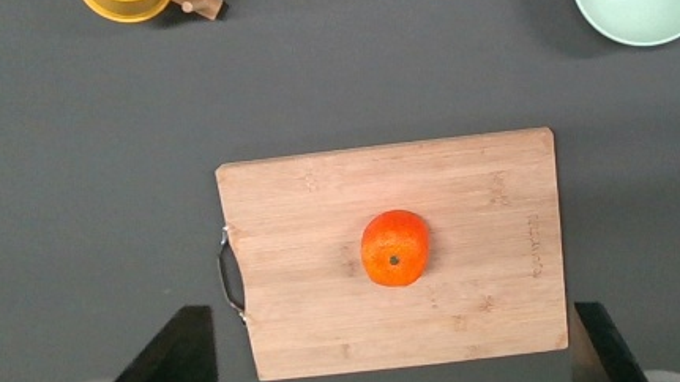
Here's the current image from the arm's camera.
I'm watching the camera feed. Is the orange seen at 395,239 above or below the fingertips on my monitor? above
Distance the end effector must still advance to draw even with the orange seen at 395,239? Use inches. 15.1
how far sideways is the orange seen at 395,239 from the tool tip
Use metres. left 0.025
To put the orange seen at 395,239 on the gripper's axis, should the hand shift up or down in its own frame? down
